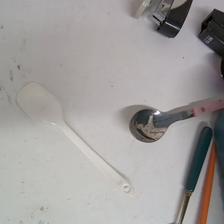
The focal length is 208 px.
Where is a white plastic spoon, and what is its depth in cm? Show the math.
Position in the image: (40, 108)
Edges: (21, 89), (125, 178)
Apparent span = √((125 - 21)² + (178 - 89)²) = 137 px
True span ≈ 16.9 cm
Depth = focal length × true span / apparent span = 208 × 16.9 / 137 = 25.7 cm
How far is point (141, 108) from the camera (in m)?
0.28
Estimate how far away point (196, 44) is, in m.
0.30
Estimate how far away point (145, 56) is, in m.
0.29
